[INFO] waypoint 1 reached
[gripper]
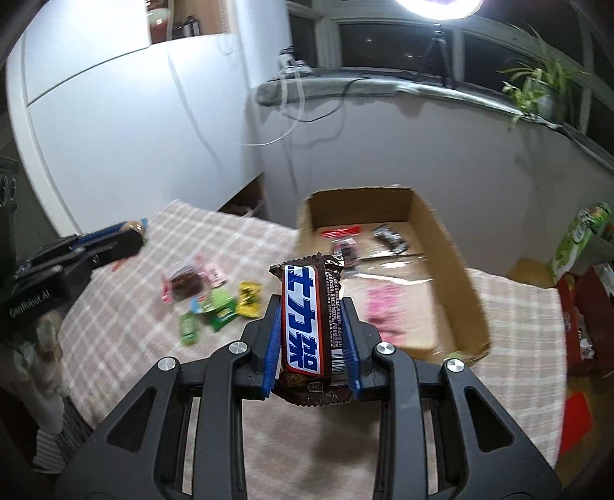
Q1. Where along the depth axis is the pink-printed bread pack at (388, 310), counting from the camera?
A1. 8.2 inches.

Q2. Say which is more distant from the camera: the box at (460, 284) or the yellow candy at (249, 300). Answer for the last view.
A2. The yellow candy.

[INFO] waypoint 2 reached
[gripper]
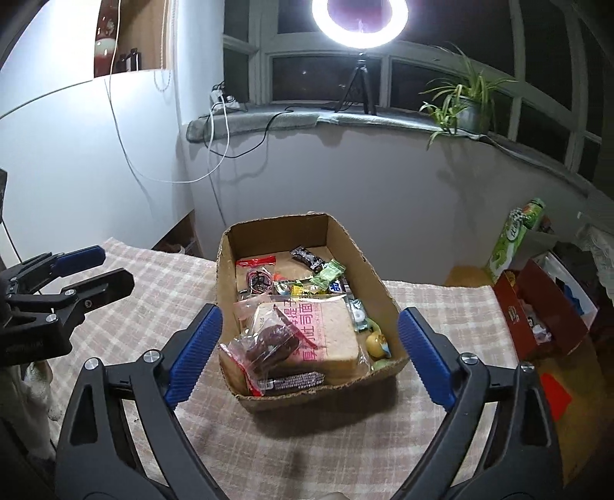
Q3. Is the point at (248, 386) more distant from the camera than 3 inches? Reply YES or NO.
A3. YES.

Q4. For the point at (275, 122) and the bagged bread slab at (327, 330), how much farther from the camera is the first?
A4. 14.3 inches.

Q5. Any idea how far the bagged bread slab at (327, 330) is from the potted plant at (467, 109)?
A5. 24.5 inches.

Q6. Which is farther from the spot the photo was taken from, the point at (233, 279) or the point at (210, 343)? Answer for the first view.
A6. The point at (233, 279).

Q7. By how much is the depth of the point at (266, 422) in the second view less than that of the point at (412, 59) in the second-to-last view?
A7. 28.5 inches.

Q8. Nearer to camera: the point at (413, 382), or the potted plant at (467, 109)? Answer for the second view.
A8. The point at (413, 382).

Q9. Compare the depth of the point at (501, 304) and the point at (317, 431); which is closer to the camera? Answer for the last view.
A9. The point at (317, 431).

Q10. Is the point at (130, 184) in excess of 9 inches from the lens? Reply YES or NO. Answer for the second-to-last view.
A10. YES.

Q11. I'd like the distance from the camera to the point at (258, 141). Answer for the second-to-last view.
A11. 30.1 inches.

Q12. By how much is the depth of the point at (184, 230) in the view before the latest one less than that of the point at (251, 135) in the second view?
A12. 8.4 inches.

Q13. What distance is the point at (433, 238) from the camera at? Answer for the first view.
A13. 10.9 inches.

